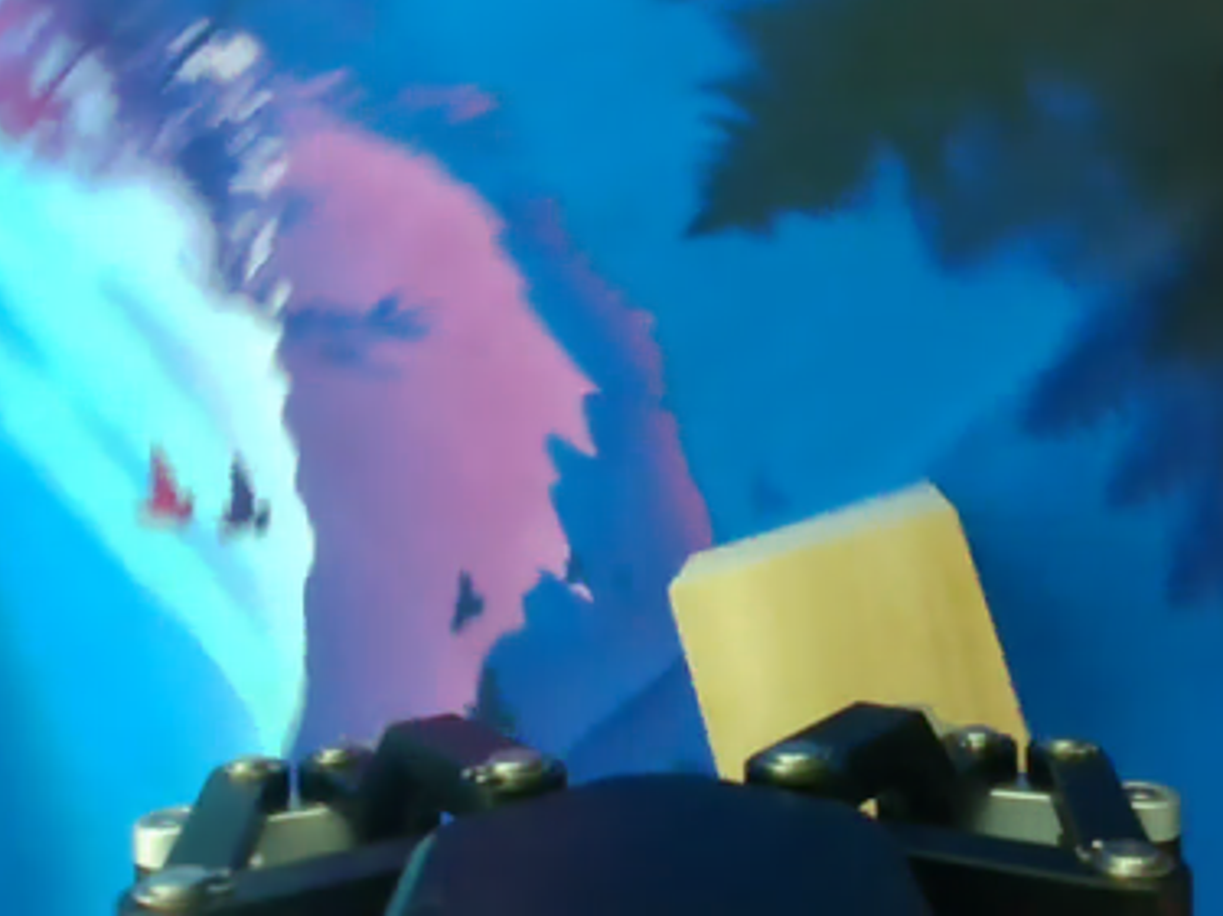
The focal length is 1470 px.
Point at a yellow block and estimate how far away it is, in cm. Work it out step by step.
Location: (836, 617)
Endpoints: (698, 688), (987, 607)
Size in the image = sqrt((987 - 698)^2 + (688 - 607)^2) = 300 px
True size ≈ 5.8 cm
Depth = focal length * true size / size in the image = 1470 * 5.8 / 300 = 28.4 cm
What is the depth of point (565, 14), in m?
0.35
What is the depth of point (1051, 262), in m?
0.34
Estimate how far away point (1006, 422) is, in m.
0.34
